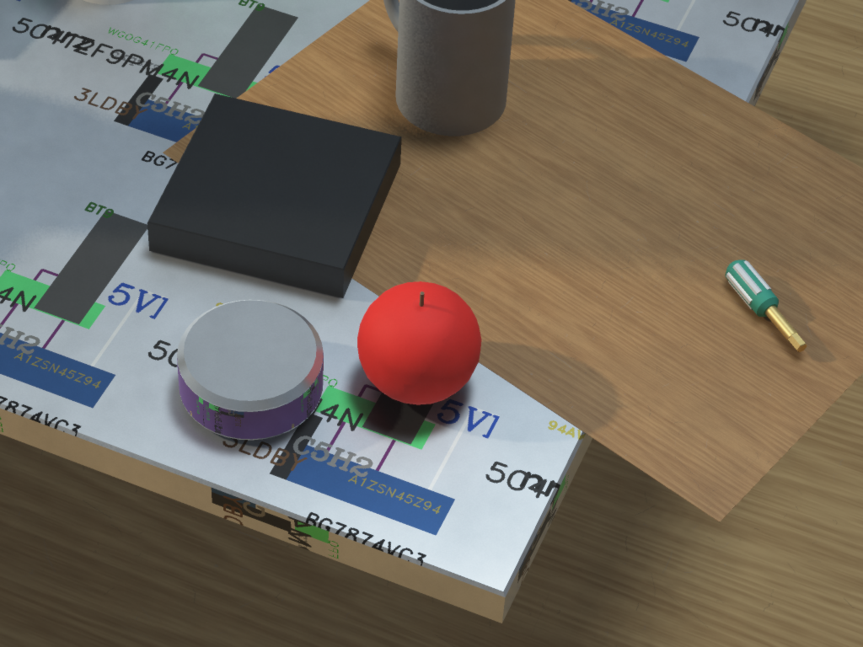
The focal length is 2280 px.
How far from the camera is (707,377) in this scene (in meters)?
1.373

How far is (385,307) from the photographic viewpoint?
1.317 m

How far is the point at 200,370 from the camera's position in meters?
1.315

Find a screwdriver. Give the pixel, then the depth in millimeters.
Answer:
(761, 298), 1395 millimeters

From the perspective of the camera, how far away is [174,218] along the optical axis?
1404 mm

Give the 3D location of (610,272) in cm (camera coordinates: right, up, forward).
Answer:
(11.2, 3.2, 142.6)

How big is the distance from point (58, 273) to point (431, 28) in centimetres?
27.8

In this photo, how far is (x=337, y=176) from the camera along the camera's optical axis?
4.705 feet

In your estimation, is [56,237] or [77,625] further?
[77,625]

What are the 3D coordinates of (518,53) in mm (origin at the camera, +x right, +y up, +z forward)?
(59, 184, 1556)

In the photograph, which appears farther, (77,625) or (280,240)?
(77,625)

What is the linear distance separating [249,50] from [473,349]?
13.26 inches

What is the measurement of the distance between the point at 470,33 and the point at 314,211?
15.1 centimetres

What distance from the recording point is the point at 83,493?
80.49 inches

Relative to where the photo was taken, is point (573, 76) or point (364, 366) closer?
point (364, 366)

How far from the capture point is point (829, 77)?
244.9cm

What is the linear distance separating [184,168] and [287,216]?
7.7 centimetres

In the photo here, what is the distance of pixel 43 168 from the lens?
57.70 inches

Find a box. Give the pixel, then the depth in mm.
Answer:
[276, 195], 1421 mm
